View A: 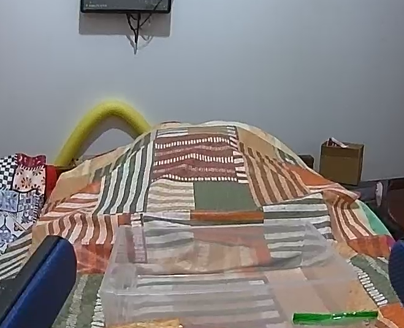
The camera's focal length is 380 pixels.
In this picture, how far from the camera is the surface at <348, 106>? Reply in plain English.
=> Maybe 1.92 meters.
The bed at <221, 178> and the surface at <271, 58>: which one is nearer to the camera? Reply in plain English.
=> Pretty sure it's the bed at <221, 178>.
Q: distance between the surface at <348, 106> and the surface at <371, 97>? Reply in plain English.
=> roughly 0.15 meters
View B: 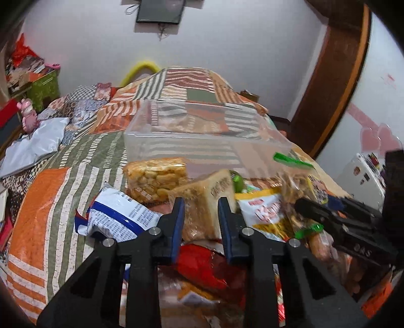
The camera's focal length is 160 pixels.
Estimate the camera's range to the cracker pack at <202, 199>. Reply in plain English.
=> 0.13 meters, roughly.
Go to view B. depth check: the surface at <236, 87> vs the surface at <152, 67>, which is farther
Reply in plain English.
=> It would be the surface at <236, 87>.
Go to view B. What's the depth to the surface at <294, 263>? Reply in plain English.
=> That's 0.05 meters.
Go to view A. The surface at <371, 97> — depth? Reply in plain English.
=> The camera is 1.93 meters from the surface at <371, 97>.
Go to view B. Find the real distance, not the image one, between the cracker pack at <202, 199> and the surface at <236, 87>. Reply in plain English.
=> I get 1.82 meters.
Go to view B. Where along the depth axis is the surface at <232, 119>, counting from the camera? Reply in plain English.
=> 0.44 meters.
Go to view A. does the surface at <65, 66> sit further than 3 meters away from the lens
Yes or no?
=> No.
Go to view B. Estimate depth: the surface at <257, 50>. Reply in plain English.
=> I'd say 1.31 meters.
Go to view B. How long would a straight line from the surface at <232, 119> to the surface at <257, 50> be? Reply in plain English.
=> I get 1.52 meters.
